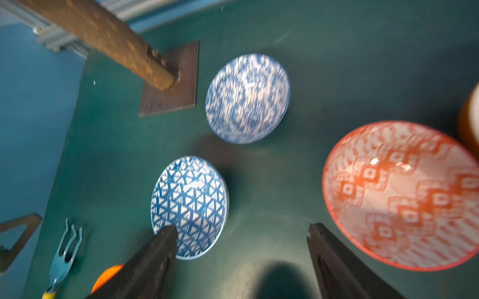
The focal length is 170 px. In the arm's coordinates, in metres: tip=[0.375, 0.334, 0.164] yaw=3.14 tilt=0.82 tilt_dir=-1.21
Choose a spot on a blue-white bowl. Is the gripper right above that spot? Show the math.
Blue-white bowl: pixel (248, 91)
Spot straight below the gripper: (281, 215)
Error right in the picture ≈ -0.039 m
Error up in the picture ≈ 0.178 m
Picture right, in the arm's axes = (cos(yaw), sin(yaw)) = (cos(3.14), sin(3.14)) = (-1.000, 0.002)
Picture up, in the arm's axes = (-sin(yaw), cos(yaw)) = (-0.002, -1.000)
Move = error right · picture right + error up · picture up = -0.039 · (-1.000, 0.002) + 0.178 · (-0.002, -1.000) = (0.039, -0.178) m
New position = tip + move = (0.375, 0.334) + (0.039, -0.178) = (0.414, 0.156) m
Distance to move = √(0.039² + (-0.178)²) = 0.182 m
Lined up (within 0.02 m)? 0.182 ≥ 0.02, so no
